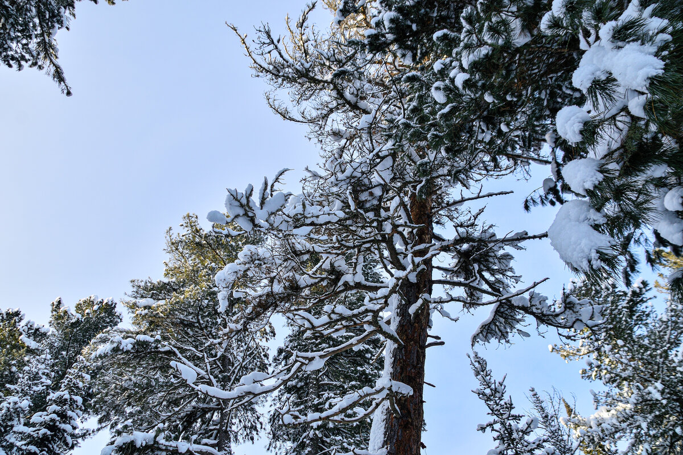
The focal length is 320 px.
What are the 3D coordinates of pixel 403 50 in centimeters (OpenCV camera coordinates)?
(81, -230, 411)

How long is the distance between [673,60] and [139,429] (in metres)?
10.5

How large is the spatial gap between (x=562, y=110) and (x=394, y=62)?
3.94m

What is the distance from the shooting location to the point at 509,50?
2984 mm

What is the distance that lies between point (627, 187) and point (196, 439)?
9.82 metres

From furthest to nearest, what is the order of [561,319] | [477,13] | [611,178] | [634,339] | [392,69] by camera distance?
[634,339] > [392,69] > [561,319] > [477,13] > [611,178]

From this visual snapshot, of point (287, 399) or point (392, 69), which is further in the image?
point (392, 69)

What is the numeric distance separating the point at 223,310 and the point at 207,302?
452cm

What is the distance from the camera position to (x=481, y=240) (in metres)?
4.43

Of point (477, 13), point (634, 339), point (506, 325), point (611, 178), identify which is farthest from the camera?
point (634, 339)

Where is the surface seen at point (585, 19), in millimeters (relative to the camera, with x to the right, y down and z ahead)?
(1549, -1325, 2004)

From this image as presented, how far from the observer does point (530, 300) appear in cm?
396

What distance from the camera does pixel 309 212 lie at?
12.1ft

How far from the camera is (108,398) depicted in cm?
882

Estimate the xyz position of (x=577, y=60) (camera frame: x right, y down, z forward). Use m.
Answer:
(2.28, -1.62, 3.04)

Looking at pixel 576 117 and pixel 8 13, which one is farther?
pixel 8 13

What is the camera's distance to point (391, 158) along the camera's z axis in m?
4.59

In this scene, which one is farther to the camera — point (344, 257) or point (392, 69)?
point (392, 69)

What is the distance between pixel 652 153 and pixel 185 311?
927 centimetres

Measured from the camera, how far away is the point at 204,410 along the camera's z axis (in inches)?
326

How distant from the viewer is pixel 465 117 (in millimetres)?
3355

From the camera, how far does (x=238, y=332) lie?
14.6 feet

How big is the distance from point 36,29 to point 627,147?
8.00 m
